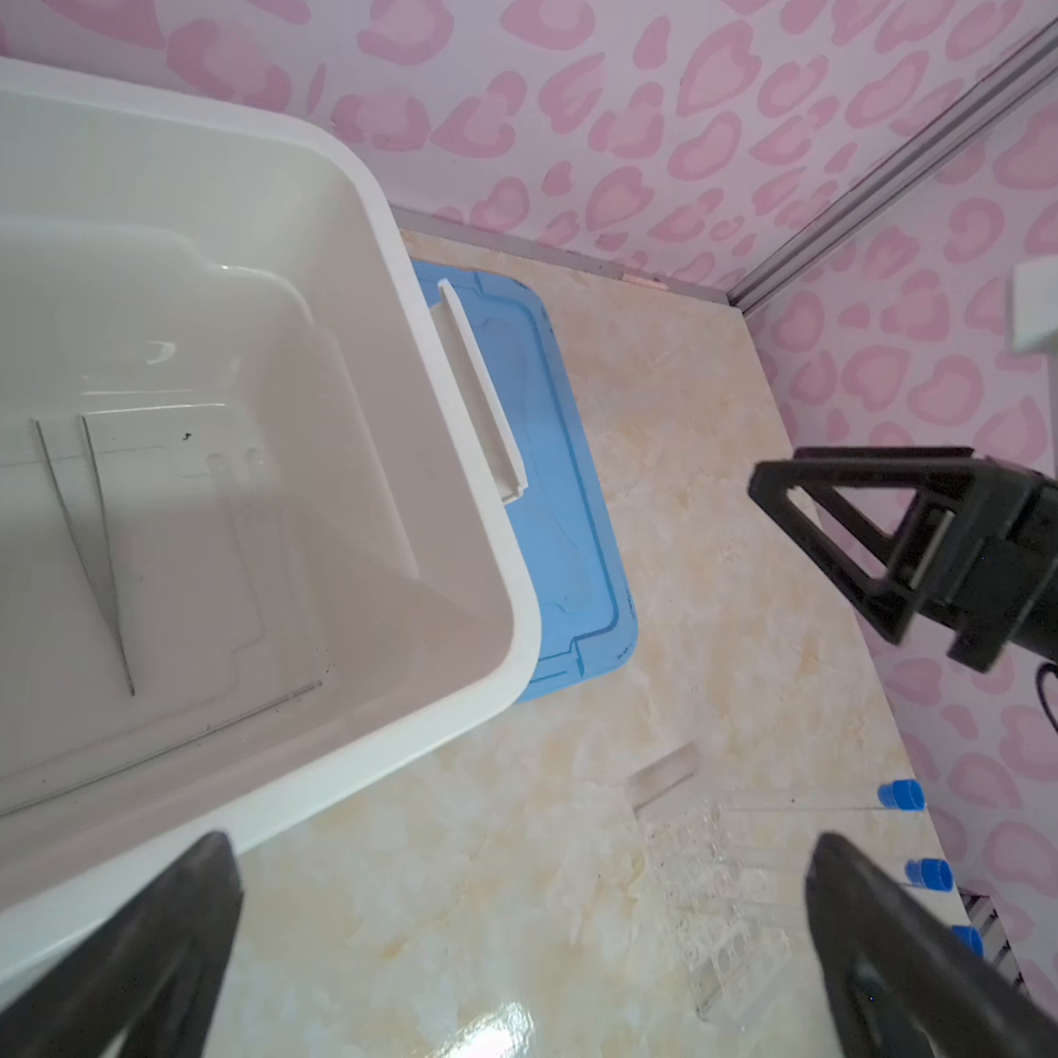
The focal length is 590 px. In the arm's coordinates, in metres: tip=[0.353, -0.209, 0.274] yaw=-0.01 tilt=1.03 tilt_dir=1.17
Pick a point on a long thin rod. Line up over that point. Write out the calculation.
Long thin rod: pixel (137, 764)
Spot straight below the gripper: (224, 847)
Gap right in the picture ≈ -0.044 m
Gap up in the picture ≈ 0.034 m
Picture right, in the arm's axes = (cos(yaw), sin(yaw)) = (cos(-0.01), sin(-0.01)) = (1.000, -0.010)
Picture up, in the arm's axes = (-sin(yaw), cos(yaw)) = (0.010, 1.000)
Move = gap right × picture right + gap up × picture up = -0.044 × (1.000, -0.010) + 0.034 × (0.010, 1.000) = (-0.044, 0.034) m
New position = tip + move = (0.353, -0.209) + (-0.044, 0.034) = (0.309, -0.175) m
Length of the move = √((-0.044)² + 0.034²) = 0.056 m
Lined up before moving (within 0.02 m)? 0.056 ≥ 0.02, so no
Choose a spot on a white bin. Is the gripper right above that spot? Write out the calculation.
White bin: pixel (443, 439)
Spot straight below the gripper: (224, 847)
Gap right in the picture ≈ 0.027 m
Gap up in the picture ≈ 0.137 m
Picture right, in the arm's axes = (cos(yaw), sin(yaw)) = (cos(-0.01), sin(-0.01)) = (1.000, -0.010)
Picture up, in the arm's axes = (-sin(yaw), cos(yaw)) = (0.010, 1.000)
Move = gap right × picture right + gap up × picture up = 0.027 × (1.000, -0.010) + 0.137 × (0.010, 1.000) = (0.028, 0.137) m
New position = tip + move = (0.353, -0.209) + (0.028, 0.137) = (0.381, -0.072) m
Length of the move = √(0.028² + 0.137²) = 0.140 m
Lined up (within 0.02 m)? 0.140 ≥ 0.02, so no
